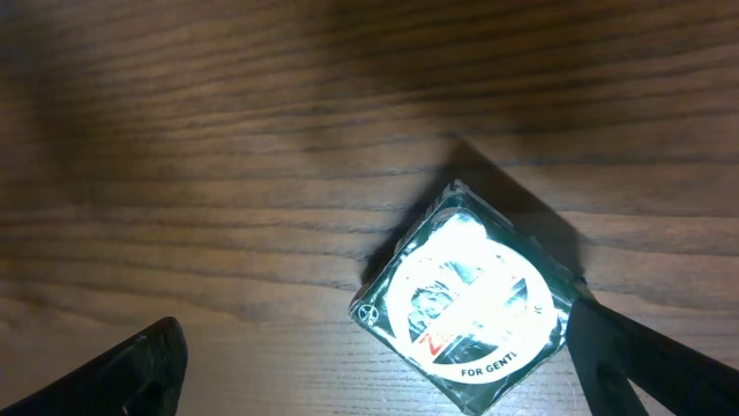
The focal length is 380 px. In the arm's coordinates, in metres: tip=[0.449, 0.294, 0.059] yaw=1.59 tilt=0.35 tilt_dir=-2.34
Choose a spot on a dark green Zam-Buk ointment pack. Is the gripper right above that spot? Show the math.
Dark green Zam-Buk ointment pack: at (465, 304)
Where the gripper would land: (394, 285)
Offset right in the image ≈ 0.025 m
Offset up in the image ≈ -0.004 m
Image right, in the arm's axes = (cos(yaw), sin(yaw)) = (cos(1.59), sin(1.59)) = (-0.019, 1.000)
Image up, in the arm's axes = (-sin(yaw), cos(yaw)) = (-1.000, -0.019)
Move = offset right × image right + offset up × image up = 0.025 × (-0.019, 1.000) + (-0.004) × (-1.000, -0.019) = (0.004, 0.025) m
Goal = tip + move = (0.449, 0.294) + (0.004, 0.025) = (0.453, 0.319) m
Length of the move = √(0.004² + 0.025²) = 0.025 m
Lined up (within 0.02 m)? 0.025 ≥ 0.02, so no
